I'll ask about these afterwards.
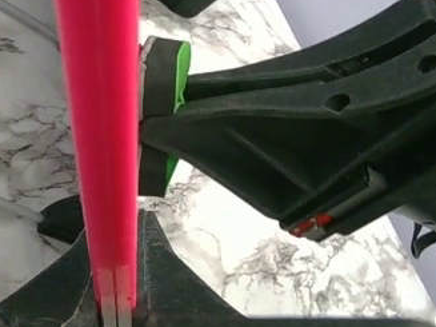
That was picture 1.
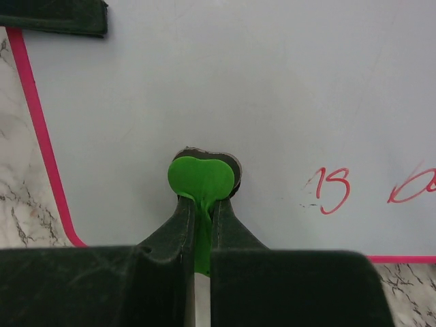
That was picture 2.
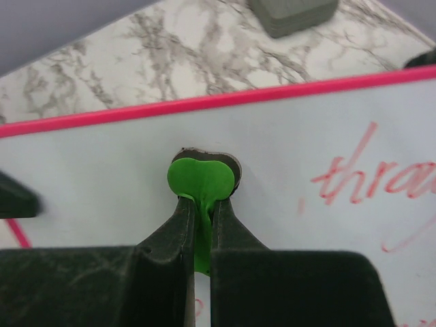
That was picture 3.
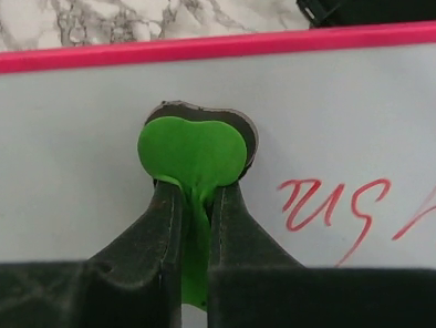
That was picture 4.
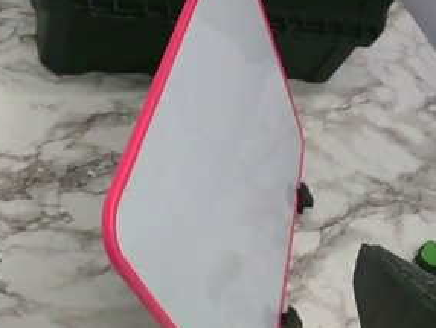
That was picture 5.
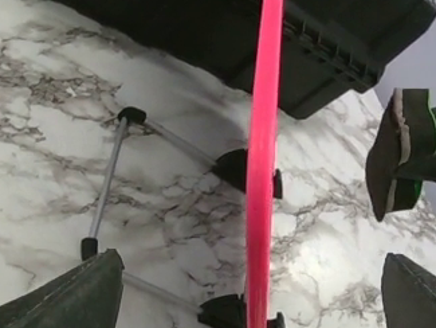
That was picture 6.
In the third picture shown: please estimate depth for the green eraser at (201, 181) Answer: Roughly 126 mm.
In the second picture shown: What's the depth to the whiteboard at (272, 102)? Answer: 137 mm, roughly.
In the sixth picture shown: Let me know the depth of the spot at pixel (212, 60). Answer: Estimated at 560 mm.
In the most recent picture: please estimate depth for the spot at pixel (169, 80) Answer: Somewhere near 517 mm.
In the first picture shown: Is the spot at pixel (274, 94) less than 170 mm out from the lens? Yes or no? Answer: no
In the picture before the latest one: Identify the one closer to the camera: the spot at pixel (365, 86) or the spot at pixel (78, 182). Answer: The spot at pixel (78, 182) is the nearer one.
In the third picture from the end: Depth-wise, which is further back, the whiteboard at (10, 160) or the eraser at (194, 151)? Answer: The whiteboard is the farther one.
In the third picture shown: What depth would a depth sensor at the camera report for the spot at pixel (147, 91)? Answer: Looks like 425 mm.
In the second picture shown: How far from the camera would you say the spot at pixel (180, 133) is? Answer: The depth is 141 mm.
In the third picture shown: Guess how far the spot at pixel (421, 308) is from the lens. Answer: I'd say 203 mm.
